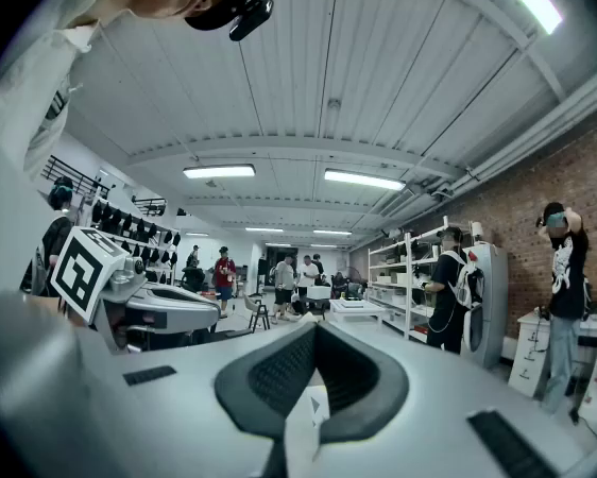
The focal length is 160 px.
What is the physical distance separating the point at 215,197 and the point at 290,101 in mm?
3272

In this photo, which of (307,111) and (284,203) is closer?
(307,111)

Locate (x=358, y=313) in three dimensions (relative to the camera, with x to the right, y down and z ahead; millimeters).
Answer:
(700, 896, 1706)

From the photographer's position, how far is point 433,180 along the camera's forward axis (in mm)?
2162

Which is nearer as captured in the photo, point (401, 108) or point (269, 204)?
point (401, 108)

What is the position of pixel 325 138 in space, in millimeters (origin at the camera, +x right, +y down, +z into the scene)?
(328, -1322, 1891)

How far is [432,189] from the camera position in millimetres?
2178

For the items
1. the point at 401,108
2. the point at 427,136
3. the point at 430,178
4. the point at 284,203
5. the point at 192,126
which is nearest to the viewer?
the point at 401,108

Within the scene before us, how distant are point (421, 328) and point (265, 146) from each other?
3716 millimetres

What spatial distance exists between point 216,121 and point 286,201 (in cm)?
235.5

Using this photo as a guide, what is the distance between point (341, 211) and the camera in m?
3.853

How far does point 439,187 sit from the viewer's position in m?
1.980

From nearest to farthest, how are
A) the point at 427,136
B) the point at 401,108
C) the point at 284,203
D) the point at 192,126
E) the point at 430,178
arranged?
the point at 401,108 < the point at 427,136 < the point at 192,126 < the point at 430,178 < the point at 284,203

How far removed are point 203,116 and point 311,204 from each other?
2.768 m

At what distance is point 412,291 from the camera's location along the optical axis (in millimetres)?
2356

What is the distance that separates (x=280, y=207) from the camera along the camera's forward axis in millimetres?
3854

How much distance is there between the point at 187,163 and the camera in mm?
2513

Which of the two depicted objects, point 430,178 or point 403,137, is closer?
point 403,137

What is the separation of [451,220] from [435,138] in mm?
1523

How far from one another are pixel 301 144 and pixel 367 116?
865 mm

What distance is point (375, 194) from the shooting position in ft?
10.460

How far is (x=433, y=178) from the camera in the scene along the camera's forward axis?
2.167 meters

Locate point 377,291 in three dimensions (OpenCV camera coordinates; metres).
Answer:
(1.994, 1.345, 3.641)
